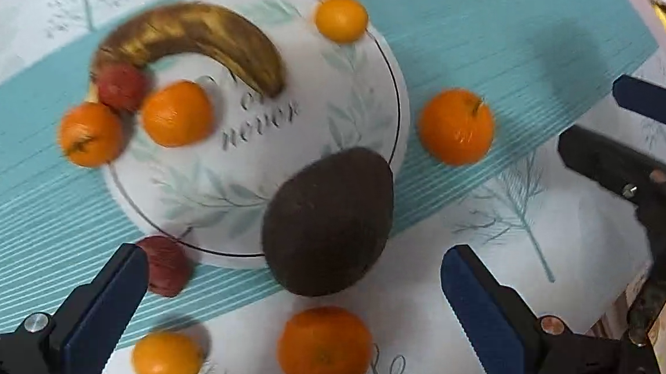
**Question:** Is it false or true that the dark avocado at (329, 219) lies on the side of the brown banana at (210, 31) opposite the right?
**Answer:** false

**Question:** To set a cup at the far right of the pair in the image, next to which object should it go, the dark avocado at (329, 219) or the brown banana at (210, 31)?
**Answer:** the dark avocado

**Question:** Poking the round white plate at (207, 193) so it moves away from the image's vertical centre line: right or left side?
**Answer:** right

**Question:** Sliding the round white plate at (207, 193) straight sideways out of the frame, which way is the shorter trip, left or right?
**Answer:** left

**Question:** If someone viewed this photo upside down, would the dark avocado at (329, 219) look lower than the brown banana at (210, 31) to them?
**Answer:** no

